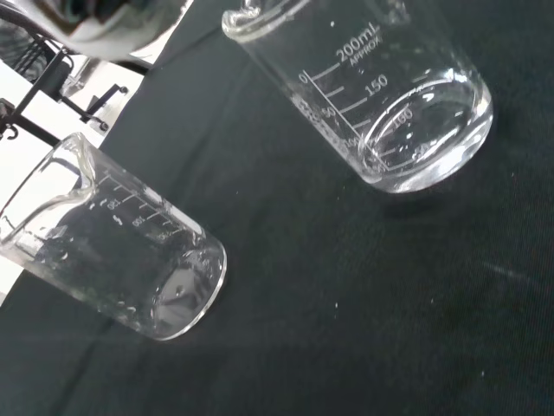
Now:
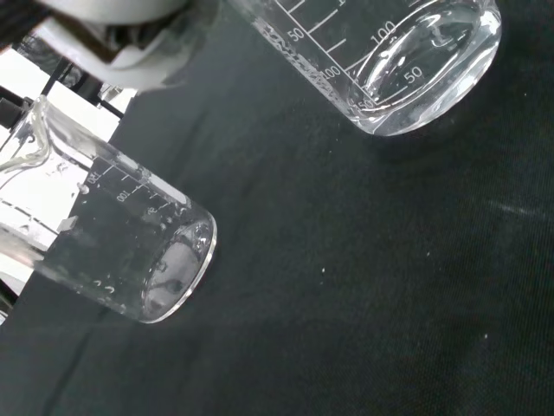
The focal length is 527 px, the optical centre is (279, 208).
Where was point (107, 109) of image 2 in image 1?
[68, 106]
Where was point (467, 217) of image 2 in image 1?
[465, 273]
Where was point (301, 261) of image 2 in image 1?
[315, 295]
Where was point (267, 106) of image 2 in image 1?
[271, 143]
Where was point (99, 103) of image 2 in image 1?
[60, 99]
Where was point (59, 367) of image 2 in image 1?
[60, 375]
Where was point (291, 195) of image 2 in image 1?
[301, 233]
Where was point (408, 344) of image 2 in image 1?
[417, 375]
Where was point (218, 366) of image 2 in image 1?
[238, 383]
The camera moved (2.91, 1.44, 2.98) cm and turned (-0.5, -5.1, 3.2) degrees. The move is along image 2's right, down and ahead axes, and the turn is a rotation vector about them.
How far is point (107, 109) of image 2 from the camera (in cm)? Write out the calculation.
Same point in image 1: (68, 106)
Lens distortion: small
With the camera's turn undone = (68, 106) rotated by (0.5, 5.1, -3.2) degrees = (115, 115)
Disparity in x = 115 - 107 = 8 px, too small to triangulate
Depth by eye ≈ 360.8 cm
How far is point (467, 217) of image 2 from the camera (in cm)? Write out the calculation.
Same point in image 1: (465, 273)
Lens distortion: small
With the camera's turn undone = (465, 273) rotated by (0.5, 5.1, -3.2) degrees = (523, 258)
Disparity in x = 523 - 467 = 56 px
Pixels from centre = 523 - 279 = 244 px
Depth = (focal length × move right - pixels from centre × move ahead) / disparity = (527 × 2.91 - 244 × 2.98) / 56 = (1533.57 - 727.12) / 56 = 806.45 / 56 = 14.4 cm
